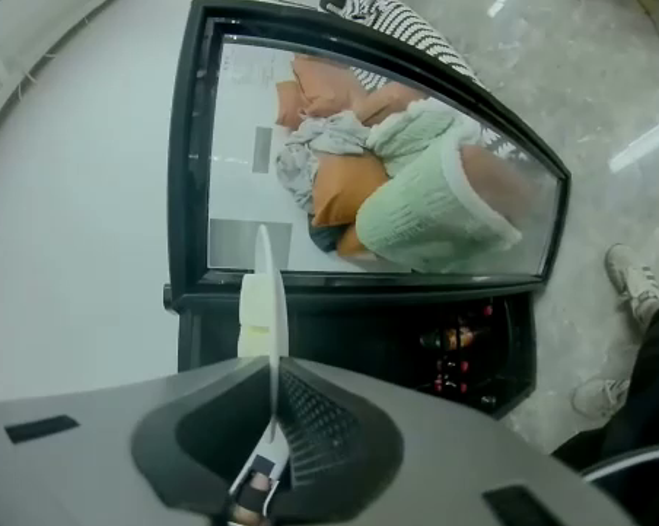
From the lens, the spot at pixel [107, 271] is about 538 millimeters away.
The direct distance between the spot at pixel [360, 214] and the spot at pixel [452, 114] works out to 393 millimeters.
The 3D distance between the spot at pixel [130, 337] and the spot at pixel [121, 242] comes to 351 millimeters.
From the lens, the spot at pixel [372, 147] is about 756 millimeters away.
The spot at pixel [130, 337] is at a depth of 534 millimeters.
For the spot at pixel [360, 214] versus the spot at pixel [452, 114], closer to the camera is the spot at pixel [452, 114].
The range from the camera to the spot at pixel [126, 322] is 538 millimeters.
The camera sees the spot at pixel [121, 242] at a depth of 580 millimeters.
